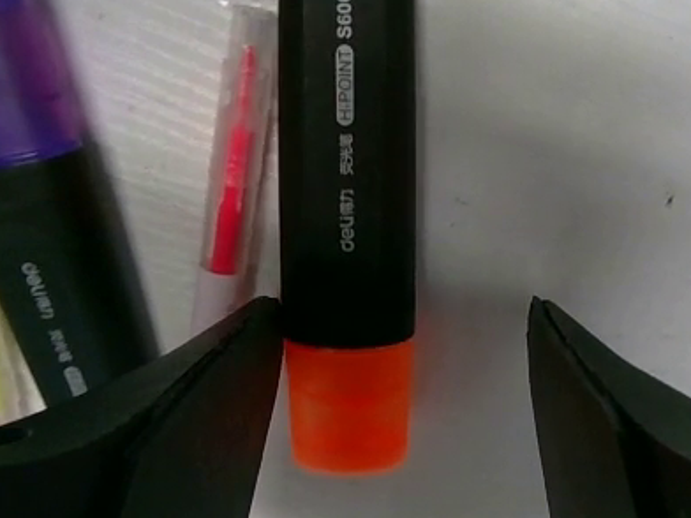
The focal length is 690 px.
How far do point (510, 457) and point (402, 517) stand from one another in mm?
32

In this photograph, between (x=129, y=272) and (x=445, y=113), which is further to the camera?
(x=129, y=272)

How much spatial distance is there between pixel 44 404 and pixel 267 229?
63 millimetres

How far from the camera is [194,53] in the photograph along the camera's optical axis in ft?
0.45

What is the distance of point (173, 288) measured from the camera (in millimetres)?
158

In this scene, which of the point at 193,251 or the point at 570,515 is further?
the point at 193,251

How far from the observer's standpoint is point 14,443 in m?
0.08

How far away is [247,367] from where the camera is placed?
0.416 feet

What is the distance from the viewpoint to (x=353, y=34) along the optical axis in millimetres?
121

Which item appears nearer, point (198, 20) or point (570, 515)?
point (570, 515)

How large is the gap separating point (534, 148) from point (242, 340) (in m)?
0.07

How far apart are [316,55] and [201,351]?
0.05 m

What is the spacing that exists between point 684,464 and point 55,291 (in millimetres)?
124

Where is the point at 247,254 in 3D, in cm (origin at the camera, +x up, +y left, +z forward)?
(0.1, 2.0, 15.1)

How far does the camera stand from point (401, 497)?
0.17 m

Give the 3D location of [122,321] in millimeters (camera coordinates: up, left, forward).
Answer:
(-13, 47, 153)

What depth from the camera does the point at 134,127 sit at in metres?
0.14

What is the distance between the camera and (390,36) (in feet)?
0.40

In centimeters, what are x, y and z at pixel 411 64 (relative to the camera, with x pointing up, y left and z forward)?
(3.6, -1.2, 12.6)

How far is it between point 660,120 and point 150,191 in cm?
10.5

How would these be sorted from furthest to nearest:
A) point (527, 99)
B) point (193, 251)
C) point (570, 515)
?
point (193, 251) → point (527, 99) → point (570, 515)

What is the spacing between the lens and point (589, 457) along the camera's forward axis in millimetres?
91

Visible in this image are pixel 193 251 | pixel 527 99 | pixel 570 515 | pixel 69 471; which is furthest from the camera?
pixel 193 251
